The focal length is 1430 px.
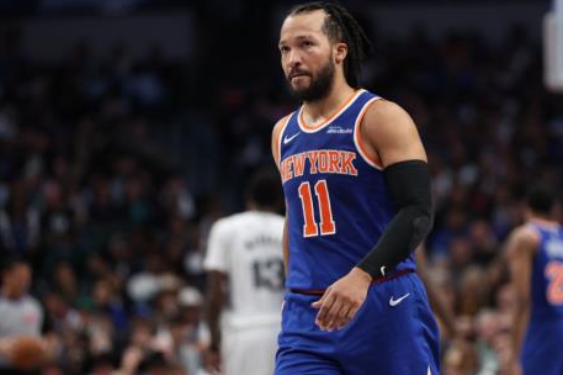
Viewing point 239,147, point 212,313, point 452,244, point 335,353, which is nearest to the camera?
point 335,353

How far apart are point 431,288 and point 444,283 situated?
8.89m

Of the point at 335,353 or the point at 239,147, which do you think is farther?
the point at 239,147

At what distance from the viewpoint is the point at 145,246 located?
18564 mm

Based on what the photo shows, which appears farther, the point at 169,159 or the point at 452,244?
the point at 169,159

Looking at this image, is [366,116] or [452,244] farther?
[452,244]

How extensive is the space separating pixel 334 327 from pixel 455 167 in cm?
1518

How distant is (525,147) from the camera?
20819mm

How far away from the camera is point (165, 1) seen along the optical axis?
2420 cm

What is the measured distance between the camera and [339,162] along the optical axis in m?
5.67

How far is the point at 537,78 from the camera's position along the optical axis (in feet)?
76.2

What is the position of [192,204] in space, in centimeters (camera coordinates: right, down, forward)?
(-132, 25, 2129)

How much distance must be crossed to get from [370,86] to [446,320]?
51.2 feet

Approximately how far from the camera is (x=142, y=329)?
14.6m

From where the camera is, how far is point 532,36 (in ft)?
82.4

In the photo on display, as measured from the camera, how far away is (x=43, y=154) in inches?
819

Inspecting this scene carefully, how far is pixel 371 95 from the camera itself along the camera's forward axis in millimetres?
5802

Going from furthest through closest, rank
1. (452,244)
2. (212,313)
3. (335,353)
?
(452,244), (212,313), (335,353)

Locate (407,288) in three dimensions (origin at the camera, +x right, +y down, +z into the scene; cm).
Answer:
(50, 40, 570)

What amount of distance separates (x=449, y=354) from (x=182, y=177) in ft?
31.8

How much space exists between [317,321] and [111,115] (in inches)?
710

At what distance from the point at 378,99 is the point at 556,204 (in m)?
4.91

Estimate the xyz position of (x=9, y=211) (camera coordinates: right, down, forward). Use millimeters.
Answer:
(-3538, 312, 18653)
